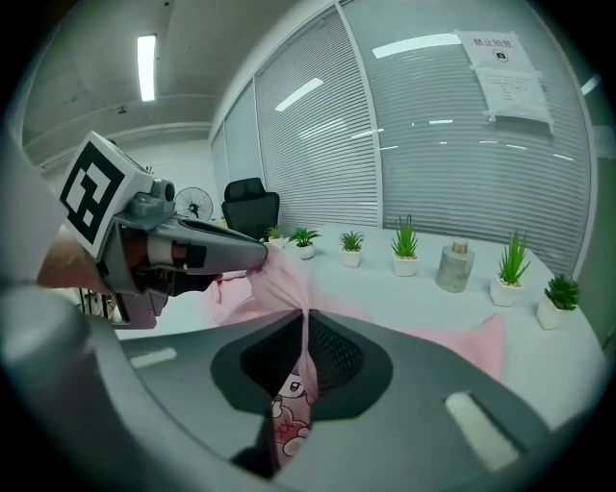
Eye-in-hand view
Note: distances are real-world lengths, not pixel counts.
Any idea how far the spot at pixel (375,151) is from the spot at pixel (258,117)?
~1245 millimetres
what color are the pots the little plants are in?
white
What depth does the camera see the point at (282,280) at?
~140 millimetres
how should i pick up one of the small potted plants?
grip the pot gently and keep it upright
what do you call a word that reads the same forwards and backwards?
a palindrome
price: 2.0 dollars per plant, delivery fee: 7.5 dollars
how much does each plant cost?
each plant costs 2.0 dollars.
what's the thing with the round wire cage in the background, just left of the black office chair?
it's a fan.
